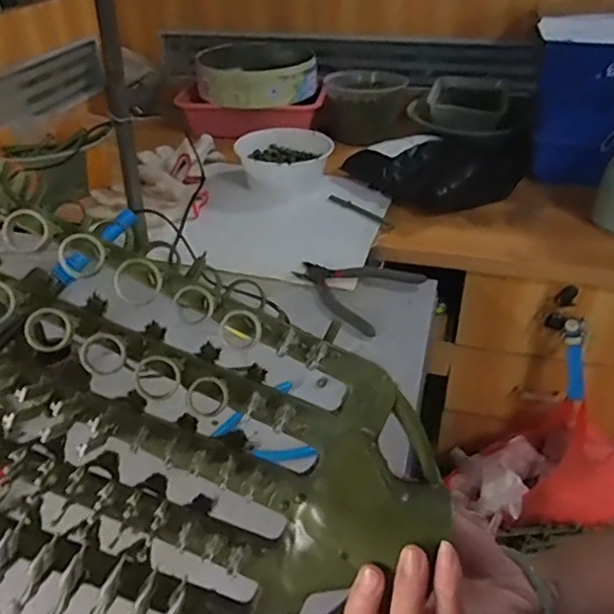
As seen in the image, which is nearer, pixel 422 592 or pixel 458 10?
pixel 422 592

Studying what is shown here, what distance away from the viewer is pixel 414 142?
103.0cm

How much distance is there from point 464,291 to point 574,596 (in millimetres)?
564

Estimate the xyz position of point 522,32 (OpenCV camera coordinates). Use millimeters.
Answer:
(442, -563, 1208)

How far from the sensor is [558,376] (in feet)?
3.086

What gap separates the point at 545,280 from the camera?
0.850 meters

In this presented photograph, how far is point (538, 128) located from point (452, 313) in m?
0.384

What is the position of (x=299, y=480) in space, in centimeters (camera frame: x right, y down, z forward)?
(-0.4, 10.0, 34.0)

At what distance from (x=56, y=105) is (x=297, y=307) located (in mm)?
893

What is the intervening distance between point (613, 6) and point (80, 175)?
1.006 meters

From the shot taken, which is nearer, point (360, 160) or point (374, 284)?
point (374, 284)

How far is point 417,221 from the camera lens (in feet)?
3.011

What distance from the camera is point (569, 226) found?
0.905 metres

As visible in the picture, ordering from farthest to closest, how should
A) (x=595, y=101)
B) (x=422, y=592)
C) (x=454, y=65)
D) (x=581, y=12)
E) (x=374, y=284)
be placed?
(x=454, y=65)
(x=581, y=12)
(x=595, y=101)
(x=374, y=284)
(x=422, y=592)

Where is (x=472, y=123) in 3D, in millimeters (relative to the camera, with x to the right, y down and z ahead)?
(295, -327, 1053)

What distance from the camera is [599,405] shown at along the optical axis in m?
0.963

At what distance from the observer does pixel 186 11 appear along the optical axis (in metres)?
1.386

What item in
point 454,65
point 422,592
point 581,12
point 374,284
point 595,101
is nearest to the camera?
point 422,592

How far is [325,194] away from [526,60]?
53.3cm

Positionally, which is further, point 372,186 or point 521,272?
point 372,186

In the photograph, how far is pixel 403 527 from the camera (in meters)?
0.323

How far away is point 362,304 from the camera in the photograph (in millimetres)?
791

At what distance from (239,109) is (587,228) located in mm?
685
